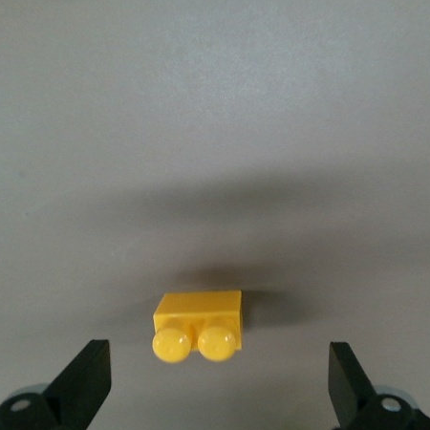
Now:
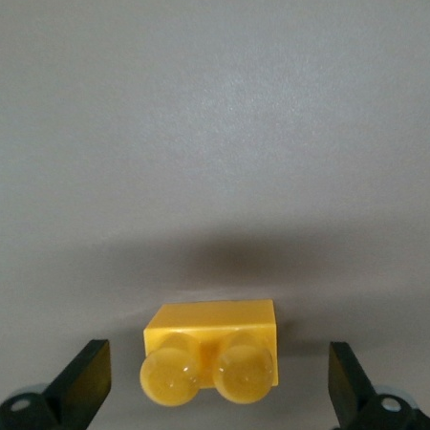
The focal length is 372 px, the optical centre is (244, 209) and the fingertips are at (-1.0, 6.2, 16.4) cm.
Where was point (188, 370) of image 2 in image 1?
[182, 341]
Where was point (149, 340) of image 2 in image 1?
[157, 321]
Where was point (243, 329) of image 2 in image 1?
[218, 314]
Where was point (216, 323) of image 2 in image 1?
[201, 310]
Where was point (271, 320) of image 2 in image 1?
[237, 308]
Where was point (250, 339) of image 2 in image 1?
[223, 321]
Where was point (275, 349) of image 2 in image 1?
[239, 327]
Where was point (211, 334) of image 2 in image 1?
[197, 318]
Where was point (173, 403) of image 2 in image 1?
[174, 360]
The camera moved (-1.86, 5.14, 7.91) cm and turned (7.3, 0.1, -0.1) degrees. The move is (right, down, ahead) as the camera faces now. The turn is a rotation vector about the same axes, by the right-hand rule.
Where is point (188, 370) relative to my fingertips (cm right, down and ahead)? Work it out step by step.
In image 1: (182, 341)
Lens distortion: small
Without the rotation = (182, 341) rotated by (-7.3, -0.1, 0.1) degrees = (178, 397)
Disparity in y = 397 − 370 = 27 px
Pixels from centre = 397 − 209 = 188 px
Depth = (focal length × move down − pixels from centre × move ahead) ÷ disparity = (372 × 5.14 − 188 × 7.91) ÷ 27 = (1912.08 − 1487.08) ÷ 27 = 425 ÷ 27 = 15.7 cm
Right of the camera = (x − centre x) × depth ÷ focal length = (188 − 244) × 15.7 ÷ 372 = -2.4 cm
Down from the camera = (y − centre y) × depth ÷ focal length = (370 − 209) × 15.7 ÷ 372 = 6.8 cm
Offset = (right, down, depth) − fingertips = (-2.4, 6.8, 15.7) − (-1.0, 6.2, 16.4) = (-1.4, 0.6, -0.7) cm
Between the fingers? yes
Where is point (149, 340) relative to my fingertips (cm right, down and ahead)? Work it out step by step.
In image 1: (157, 321)
Lens distortion: small
Without the rotation = (157, 321) rotated by (-7.3, -0.1, 0.1) degrees = (152, 375)
Disparity in y = 375 − 340 = 35 px
Pixels from centre = 375 − 209 = 166 px
Depth = (focal length × move down − pixels from centre × move ahead) ÷ disparity = (372 × 5.14 − 166 × 7.91) ÷ 35 = (1912.08 − 1313.06) ÷ 35 = 599.02 ÷ 35 = 17.1 cm
Right of the camera = (x − centre x) × depth ÷ focal length = (149 − 244) × 17.1 ÷ 372 = -4.4 cm
Down from the camera = (y − centre y) × depth ÷ focal length = (340 − 209) × 17.1 ÷ 372 = 6.0 cm
Offset = (right, down, depth) − fingertips = (-4.4, 6.0, 17.1) − (-1.0, 6.2, 16.4) = (-3.4, -0.2, 0.7) cm
Between the fingers? maybe
